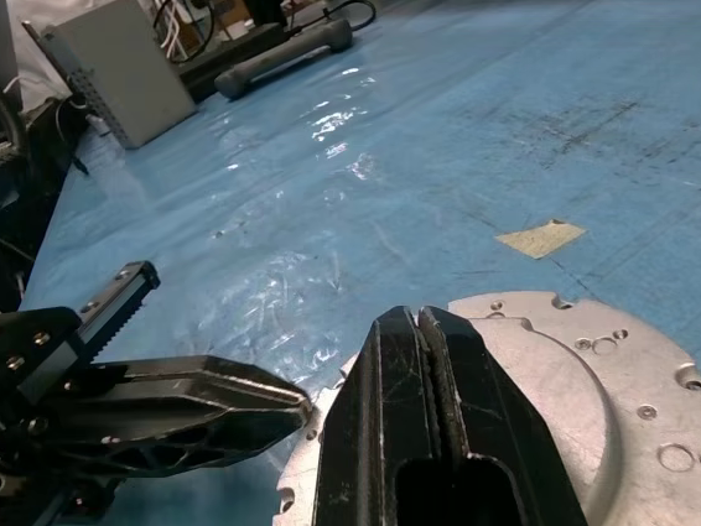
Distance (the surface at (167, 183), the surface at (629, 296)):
44.2 centimeters.
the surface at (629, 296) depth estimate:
16.1 centimeters.
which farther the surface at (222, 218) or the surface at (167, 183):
The surface at (167, 183).
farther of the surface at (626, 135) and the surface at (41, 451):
The surface at (626, 135).
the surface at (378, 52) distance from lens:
58.5 centimeters.
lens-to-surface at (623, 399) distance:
9.8 centimeters.
